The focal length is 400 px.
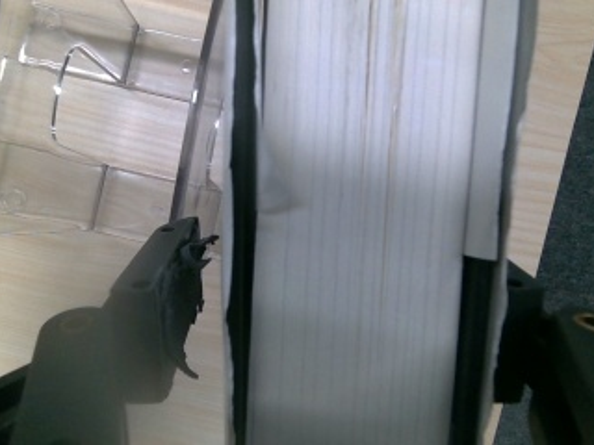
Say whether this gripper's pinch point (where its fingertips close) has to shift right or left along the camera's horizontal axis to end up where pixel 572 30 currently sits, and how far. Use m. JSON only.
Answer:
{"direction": "right", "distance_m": 0.186}

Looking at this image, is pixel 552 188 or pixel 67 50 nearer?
pixel 67 50

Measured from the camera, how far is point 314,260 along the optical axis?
2.54 inches

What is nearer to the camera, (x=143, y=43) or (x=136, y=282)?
(x=136, y=282)

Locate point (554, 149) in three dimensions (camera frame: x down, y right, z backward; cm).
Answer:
(-5.0, 17.6, -28.8)

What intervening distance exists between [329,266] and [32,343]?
0.289 m

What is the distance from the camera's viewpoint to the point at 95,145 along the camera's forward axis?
26.6cm

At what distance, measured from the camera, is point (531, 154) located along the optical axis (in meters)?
0.286

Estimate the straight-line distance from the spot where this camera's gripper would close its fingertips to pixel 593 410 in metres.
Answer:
0.071

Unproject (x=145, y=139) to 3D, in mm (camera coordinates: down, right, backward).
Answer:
(-56, -104, -268)

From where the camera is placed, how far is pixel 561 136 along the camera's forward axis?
0.288 m

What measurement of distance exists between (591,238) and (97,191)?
3.590ft

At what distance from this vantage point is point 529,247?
287 millimetres

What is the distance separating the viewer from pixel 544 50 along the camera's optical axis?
285 millimetres

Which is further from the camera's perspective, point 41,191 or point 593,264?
point 593,264

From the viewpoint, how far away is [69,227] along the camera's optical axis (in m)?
0.266

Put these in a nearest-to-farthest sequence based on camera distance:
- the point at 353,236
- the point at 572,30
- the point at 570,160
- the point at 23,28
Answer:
the point at 353,236 → the point at 23,28 → the point at 572,30 → the point at 570,160

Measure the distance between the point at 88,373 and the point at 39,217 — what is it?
0.846 ft

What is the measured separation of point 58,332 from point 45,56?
272 millimetres

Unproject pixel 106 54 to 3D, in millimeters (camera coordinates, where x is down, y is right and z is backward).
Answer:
(-114, -130, -264)

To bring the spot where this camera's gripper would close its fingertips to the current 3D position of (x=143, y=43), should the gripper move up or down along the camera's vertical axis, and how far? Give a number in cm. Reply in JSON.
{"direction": "up", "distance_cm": 12.8}

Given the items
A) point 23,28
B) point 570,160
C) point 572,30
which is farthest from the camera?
point 570,160

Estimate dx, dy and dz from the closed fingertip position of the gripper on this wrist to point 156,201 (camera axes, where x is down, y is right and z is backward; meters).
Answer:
(-0.021, -0.097, -0.157)

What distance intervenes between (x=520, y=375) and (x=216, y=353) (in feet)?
0.762

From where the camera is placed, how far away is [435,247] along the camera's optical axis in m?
0.064

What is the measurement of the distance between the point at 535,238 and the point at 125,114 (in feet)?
0.964

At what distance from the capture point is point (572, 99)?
28.8 centimetres
